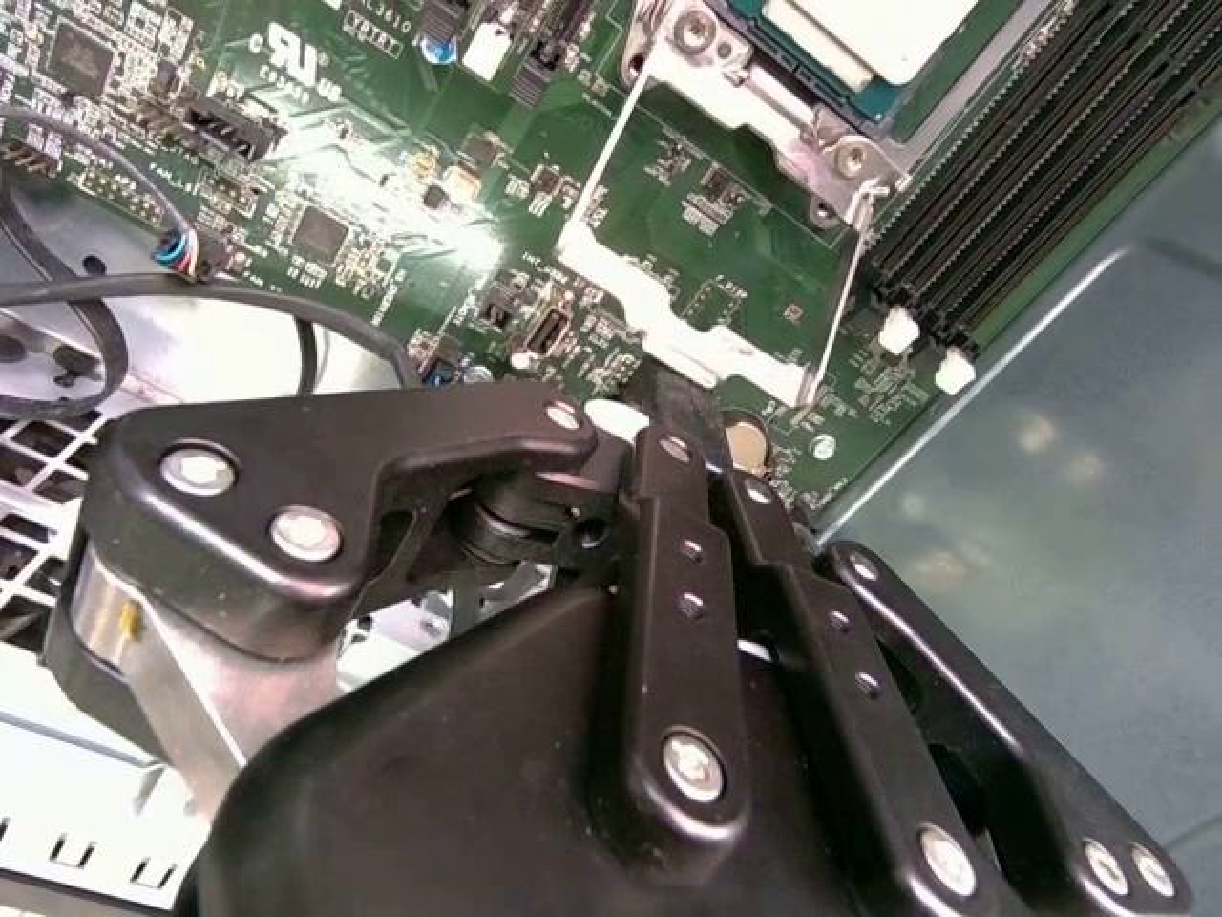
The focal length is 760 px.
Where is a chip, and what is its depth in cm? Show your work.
Pixel: (319, 237)
Endpoints: (298, 225), (340, 248)
Apparent size = √((340 - 298)² + (248 - 225)²) = 48 px
Physical size ≈ 1.1 cm
Depth = focal length × physical size / apparent size = 760 × 1.1 / 48 = 17.4 cm
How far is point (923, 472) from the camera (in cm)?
20.9
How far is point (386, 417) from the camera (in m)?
0.093
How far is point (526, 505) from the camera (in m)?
0.110
